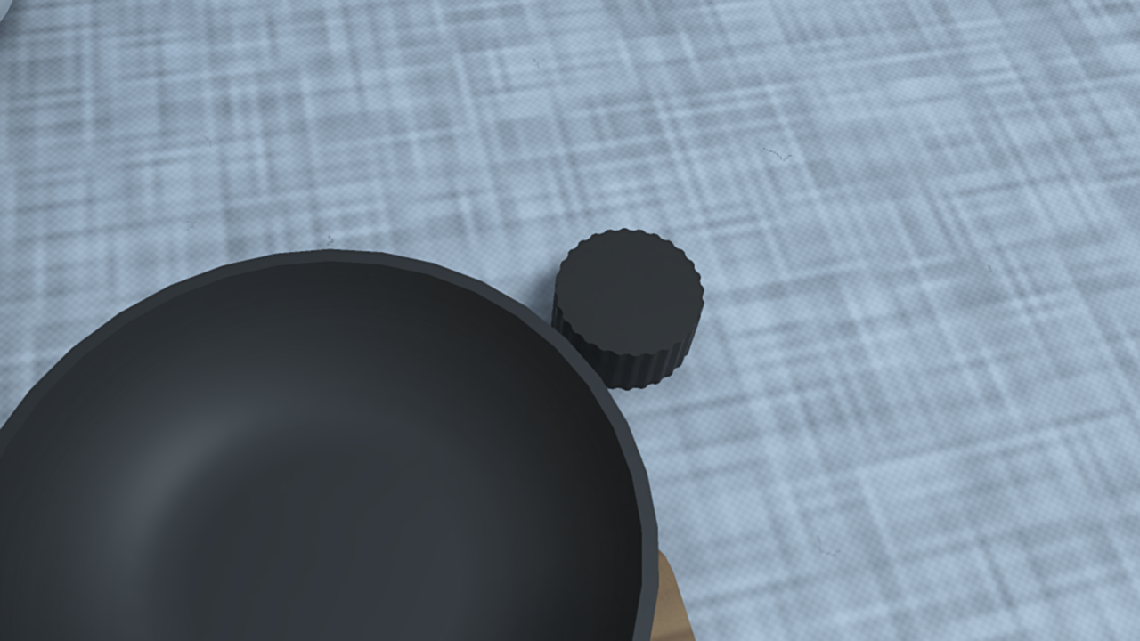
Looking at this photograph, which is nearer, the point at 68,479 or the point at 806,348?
the point at 68,479

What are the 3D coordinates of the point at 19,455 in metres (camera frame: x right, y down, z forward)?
(-0.101, 0.025, 0.197)

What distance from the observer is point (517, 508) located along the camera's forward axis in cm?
21.7

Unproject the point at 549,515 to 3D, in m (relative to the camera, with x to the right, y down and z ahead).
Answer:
(-0.004, 0.039, 0.213)

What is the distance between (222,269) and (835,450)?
0.137 meters

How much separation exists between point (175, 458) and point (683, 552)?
0.346ft

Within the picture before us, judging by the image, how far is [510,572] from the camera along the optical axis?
21.2 cm

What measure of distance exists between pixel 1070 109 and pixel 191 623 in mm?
256

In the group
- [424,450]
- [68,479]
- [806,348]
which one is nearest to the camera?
[68,479]

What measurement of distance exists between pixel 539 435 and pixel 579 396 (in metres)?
0.013

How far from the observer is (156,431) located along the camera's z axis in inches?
8.49

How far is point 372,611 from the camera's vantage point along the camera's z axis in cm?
20.7

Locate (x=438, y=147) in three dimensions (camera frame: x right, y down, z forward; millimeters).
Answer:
(-33, -44, 274)

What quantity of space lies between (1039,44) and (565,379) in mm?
188

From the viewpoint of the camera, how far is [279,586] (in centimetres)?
20.8

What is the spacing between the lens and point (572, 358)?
0.213m

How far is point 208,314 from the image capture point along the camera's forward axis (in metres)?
0.218

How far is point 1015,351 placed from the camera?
0.836ft

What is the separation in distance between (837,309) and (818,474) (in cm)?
4.3

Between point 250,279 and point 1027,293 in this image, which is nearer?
point 250,279

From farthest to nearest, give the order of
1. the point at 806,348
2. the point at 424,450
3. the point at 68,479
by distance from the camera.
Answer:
the point at 806,348 → the point at 424,450 → the point at 68,479

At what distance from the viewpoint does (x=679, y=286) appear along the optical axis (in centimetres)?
23.8
